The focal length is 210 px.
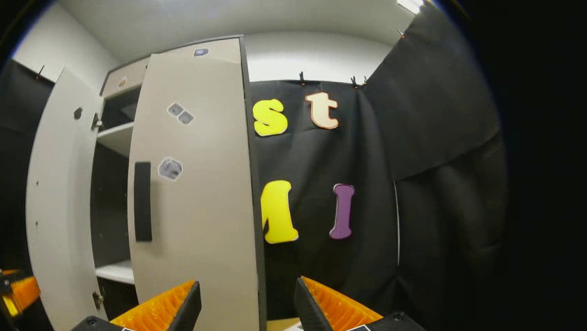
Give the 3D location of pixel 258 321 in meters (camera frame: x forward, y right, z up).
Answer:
(0.307, -0.048, -0.345)

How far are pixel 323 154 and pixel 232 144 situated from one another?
706 mm

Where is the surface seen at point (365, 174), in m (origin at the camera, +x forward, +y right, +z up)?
(1.091, 0.395, -0.033)

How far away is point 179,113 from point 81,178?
1.092ft

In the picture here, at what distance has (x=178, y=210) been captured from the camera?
0.33 m

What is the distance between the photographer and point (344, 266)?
931 millimetres

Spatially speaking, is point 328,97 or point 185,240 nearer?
point 185,240

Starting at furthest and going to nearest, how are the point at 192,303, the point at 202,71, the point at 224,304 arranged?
the point at 202,71 → the point at 224,304 → the point at 192,303

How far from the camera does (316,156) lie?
3.470 ft

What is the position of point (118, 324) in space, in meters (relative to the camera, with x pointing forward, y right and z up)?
(0.043, -0.080, -0.083)

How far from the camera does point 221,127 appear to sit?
0.42m

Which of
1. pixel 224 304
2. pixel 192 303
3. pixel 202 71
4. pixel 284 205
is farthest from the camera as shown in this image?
pixel 284 205

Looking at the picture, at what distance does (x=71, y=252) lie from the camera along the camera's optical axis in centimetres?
23.3

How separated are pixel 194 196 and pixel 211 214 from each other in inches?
1.95

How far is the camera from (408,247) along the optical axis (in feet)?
3.03

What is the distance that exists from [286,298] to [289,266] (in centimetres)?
19.5

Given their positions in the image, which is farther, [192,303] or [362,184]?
[362,184]

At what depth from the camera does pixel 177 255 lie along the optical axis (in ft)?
0.99

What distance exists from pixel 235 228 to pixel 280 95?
3.173ft

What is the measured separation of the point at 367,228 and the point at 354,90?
94.9cm

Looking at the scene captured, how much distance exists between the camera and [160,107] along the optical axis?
1.199ft

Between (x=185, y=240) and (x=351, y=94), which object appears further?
(x=351, y=94)

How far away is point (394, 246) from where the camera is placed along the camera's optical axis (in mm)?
994
